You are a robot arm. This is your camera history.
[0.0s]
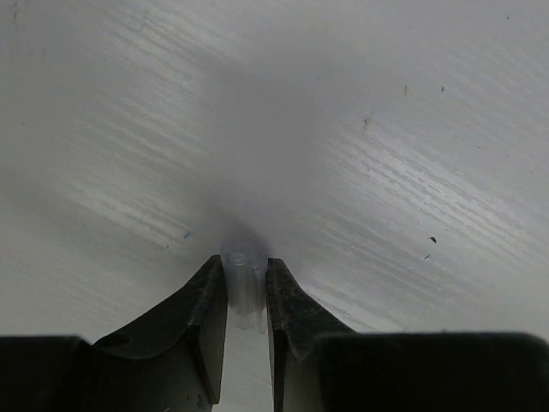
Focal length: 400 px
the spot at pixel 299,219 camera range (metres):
0.148
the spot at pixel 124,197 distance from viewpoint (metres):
0.142
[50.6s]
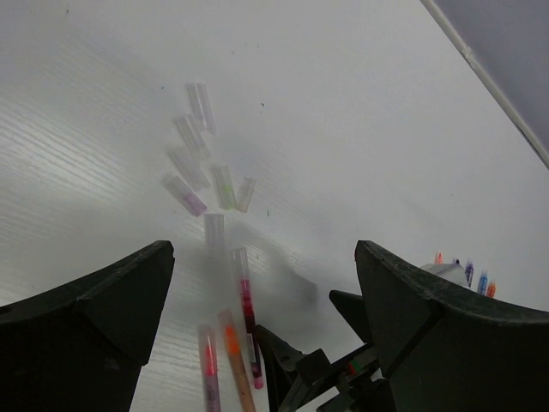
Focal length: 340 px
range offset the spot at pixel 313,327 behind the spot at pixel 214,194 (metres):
0.058
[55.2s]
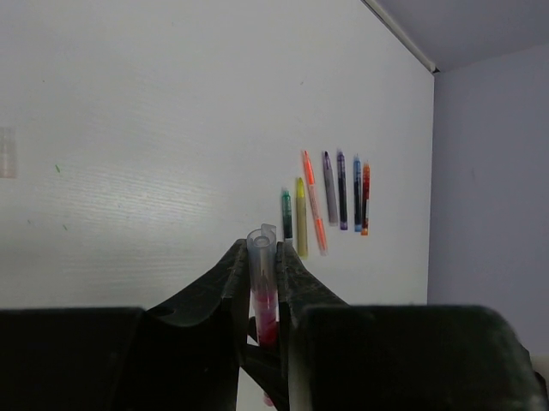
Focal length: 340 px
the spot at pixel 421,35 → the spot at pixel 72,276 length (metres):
0.740
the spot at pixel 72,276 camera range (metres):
0.247
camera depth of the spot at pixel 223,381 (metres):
0.074
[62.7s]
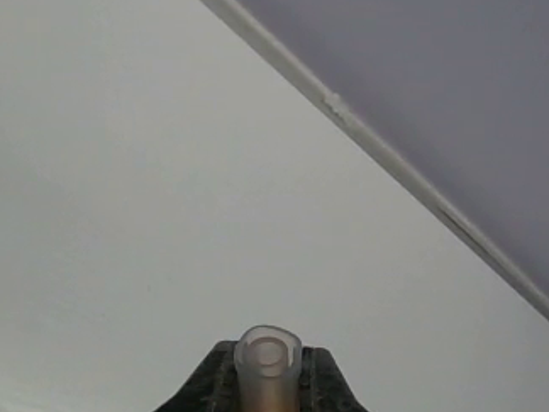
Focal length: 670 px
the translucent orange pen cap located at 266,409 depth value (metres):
0.122
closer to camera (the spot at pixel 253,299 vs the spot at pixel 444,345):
spot at pixel 253,299
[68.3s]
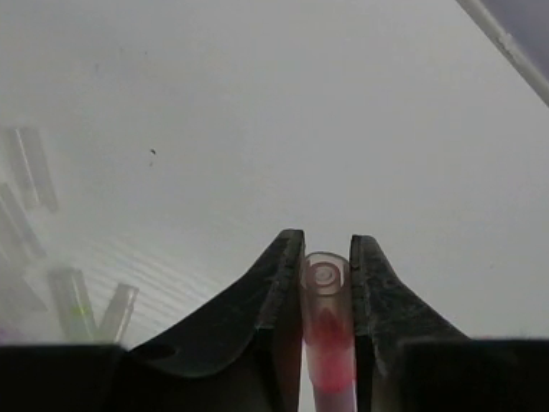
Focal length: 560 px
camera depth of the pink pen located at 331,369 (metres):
0.145
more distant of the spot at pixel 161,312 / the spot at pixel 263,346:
spot at pixel 161,312
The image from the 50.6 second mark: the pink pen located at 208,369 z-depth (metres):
0.302
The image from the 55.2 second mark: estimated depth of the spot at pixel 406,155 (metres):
0.652
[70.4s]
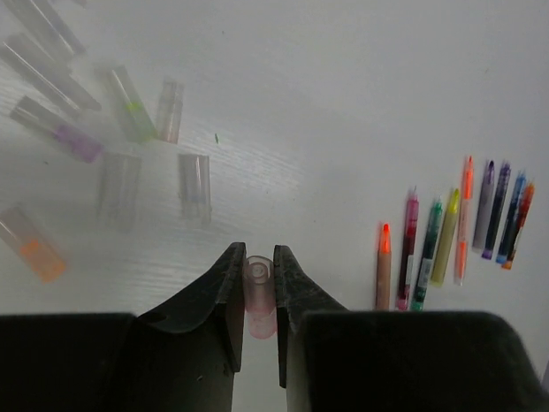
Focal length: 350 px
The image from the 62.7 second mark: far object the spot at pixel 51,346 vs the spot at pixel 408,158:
spot at pixel 408,158
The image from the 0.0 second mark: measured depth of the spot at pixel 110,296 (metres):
0.152
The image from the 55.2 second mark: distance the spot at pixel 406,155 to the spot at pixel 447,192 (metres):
0.186
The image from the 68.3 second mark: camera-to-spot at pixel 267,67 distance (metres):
0.368
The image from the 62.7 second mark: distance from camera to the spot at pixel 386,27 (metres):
0.501
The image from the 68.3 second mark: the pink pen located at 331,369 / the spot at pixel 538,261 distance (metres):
0.457
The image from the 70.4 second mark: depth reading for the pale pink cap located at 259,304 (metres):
0.134
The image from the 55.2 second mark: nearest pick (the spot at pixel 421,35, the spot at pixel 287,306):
spot at pixel 287,306
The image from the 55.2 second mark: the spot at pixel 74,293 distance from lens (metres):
0.248
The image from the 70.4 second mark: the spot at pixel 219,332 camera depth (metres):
0.076
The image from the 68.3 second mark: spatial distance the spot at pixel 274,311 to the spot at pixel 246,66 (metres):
0.287
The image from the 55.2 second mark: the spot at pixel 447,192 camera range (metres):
0.760
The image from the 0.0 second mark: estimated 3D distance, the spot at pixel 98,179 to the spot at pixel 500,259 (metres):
0.156
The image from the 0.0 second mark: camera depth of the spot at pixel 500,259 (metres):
0.158
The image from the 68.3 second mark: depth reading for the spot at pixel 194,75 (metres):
0.340
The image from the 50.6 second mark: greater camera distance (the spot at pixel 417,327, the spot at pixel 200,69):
spot at pixel 200,69
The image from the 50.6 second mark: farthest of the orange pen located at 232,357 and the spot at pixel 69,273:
orange pen located at 232,357
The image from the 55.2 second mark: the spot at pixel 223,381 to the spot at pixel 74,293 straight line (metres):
0.224
